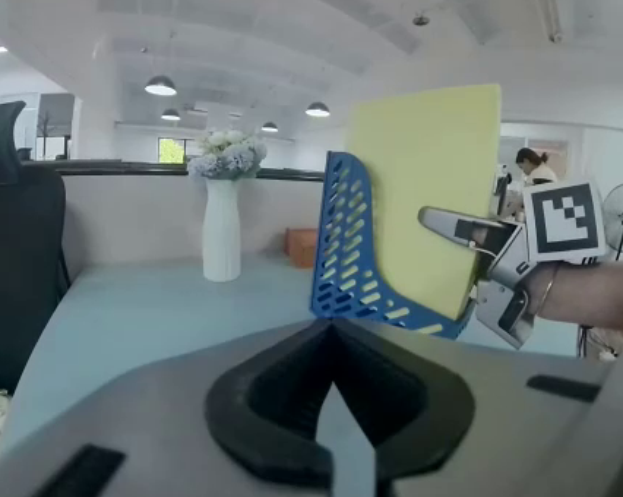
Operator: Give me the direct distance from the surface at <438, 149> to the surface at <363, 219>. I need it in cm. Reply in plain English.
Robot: The 3D distance between the surface at <438, 149> and the surface at <363, 219> comes to 13.9 centimetres.
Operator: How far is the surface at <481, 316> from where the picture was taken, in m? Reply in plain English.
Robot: The distance from the camera to the surface at <481, 316> is 0.193 metres.
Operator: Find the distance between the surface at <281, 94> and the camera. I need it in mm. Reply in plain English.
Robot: The z-distance from the camera to the surface at <281, 94> is 4700 millimetres.
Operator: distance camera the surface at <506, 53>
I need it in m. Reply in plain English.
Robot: The estimated depth of the surface at <506, 53> from the camera is 1.719 metres.
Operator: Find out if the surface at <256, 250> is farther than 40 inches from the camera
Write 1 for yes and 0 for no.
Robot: 0
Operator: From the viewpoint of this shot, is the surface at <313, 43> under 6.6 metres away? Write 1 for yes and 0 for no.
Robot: 1
